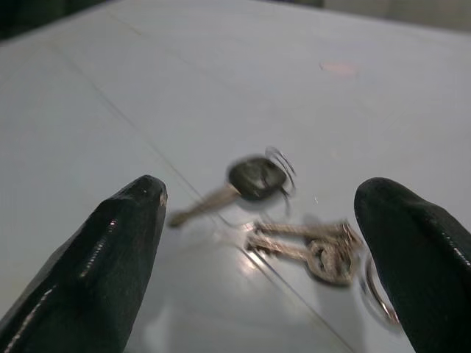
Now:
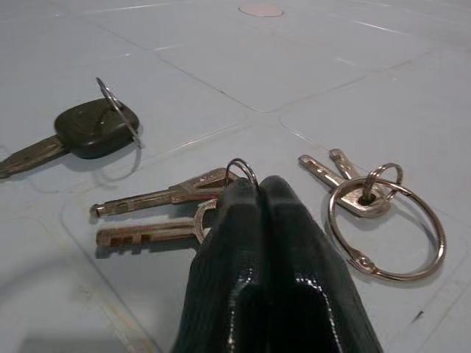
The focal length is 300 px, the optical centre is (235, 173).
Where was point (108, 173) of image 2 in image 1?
[270, 215]
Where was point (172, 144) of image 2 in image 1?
[308, 195]
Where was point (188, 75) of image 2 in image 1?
[299, 132]
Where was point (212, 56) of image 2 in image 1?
[312, 115]
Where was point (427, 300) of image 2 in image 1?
out of view
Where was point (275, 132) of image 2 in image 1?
hidden
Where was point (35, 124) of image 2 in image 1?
[203, 167]
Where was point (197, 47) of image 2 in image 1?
[298, 104]
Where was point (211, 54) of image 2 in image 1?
[311, 112]
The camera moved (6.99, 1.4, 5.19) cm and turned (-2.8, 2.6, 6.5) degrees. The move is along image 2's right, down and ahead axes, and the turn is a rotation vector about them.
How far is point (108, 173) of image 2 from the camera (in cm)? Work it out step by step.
In image 1: (270, 215)
Lens distortion: small
Without the rotation = (270, 215) rotated by (2.8, -2.6, -6.5) degrees = (260, 197)
Shift in x = 260 - 108 = 152 px
Pixels from centre = 260 - 235 = 25 px
Depth = (focal length * move right - pixels from centre * move ahead) / shift = (300 * 6.99 - 25 * 5.19) / 152 = (2097 - 129.75) / 152 = 1967.25 / 152 = 12.9 cm
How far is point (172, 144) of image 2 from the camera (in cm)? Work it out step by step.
In image 1: (308, 195)
Lens distortion: small
Without the rotation = (308, 195) rotated by (2.8, -2.6, -6.5) degrees = (295, 173)
Shift in x = 295 - 172 = 123 px
Pixels from centre = 295 - 235 = 60 px
Depth = (focal length * move right - pixels from centre * move ahead) / shift = (300 * 6.99 - 60 * 5.19) / 123 = (2097 - 311.4) / 123 = 1785.6 / 123 = 14.5 cm
